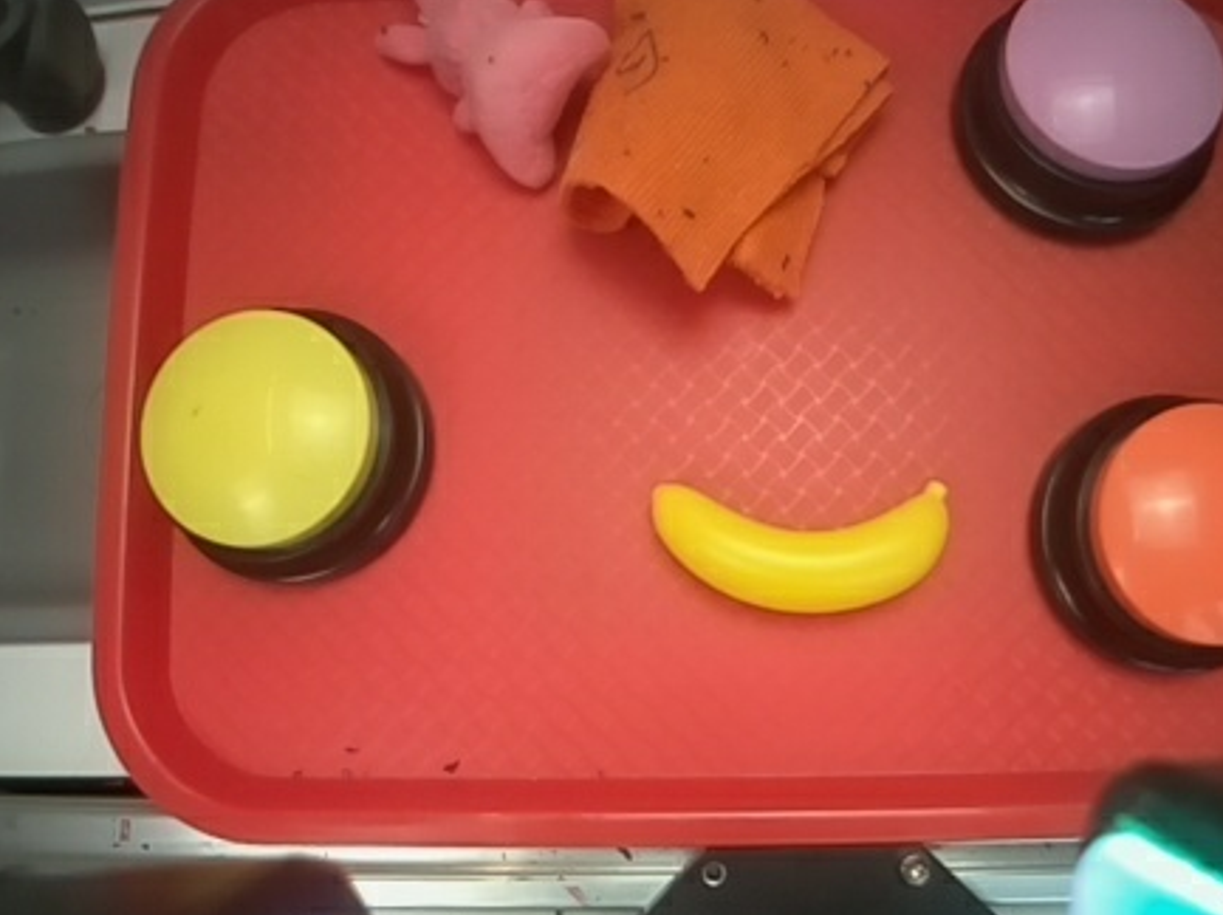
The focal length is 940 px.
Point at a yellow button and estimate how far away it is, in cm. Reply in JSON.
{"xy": [266, 436], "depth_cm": 26.2}
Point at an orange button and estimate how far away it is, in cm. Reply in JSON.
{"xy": [1207, 526], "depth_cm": 25.8}
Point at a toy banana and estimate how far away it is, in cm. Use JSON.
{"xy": [809, 549], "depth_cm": 27.4}
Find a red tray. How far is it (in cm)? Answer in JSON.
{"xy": [730, 778], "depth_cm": 28.9}
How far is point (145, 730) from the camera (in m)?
0.278
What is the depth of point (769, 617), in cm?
29.3
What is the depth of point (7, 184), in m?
0.308
